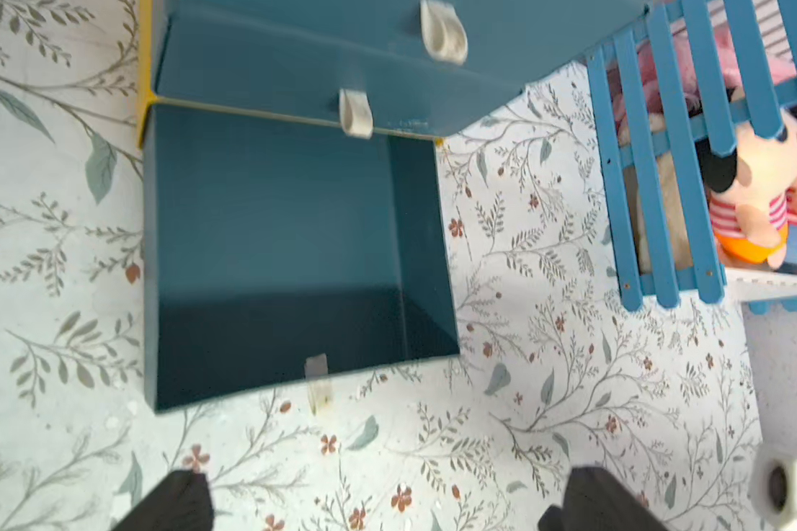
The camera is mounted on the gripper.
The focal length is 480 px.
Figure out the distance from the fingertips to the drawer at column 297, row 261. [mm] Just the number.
247
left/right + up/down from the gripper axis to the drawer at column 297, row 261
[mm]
left by 70, down by 86
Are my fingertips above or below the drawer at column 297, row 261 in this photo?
below
